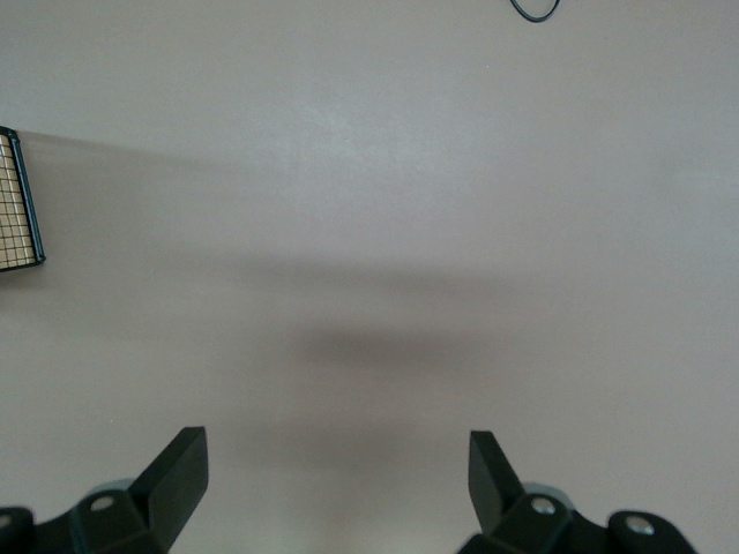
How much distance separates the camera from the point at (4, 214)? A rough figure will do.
Maybe 50 centimeters.
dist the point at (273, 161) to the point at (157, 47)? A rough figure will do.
About 18 centimeters.
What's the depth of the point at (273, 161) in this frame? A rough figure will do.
Maybe 52 centimeters.
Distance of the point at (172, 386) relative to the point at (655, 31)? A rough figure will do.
Roughly 71 centimeters.
